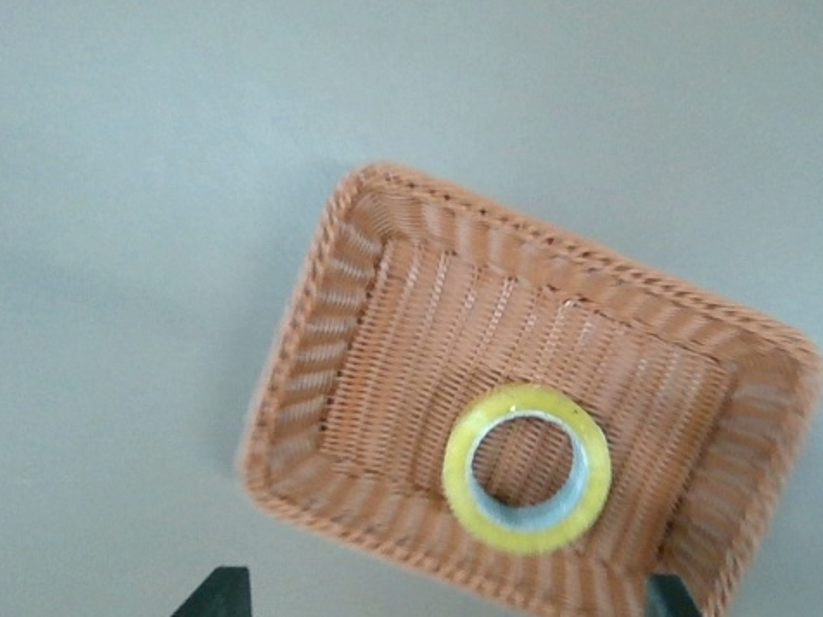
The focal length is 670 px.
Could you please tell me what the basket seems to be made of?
Woven wicker or rattan-like strands

Along the gripper's forward direction, how far do the fingertips have left to the basket at (305, 401) in centimetres?
30.9 cm

If I want the fingers aimed exactly at the basket at (305, 401), how do I shift them without going forward in centimetres?
left: 12.1 cm, then up: 0.3 cm

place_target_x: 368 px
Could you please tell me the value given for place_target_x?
368 px

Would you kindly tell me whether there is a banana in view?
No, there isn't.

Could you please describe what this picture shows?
A roll of yellowish tape lies inside a brown woven basket on a plain grey surface, with dark gripper tips showing at the bottom edge.

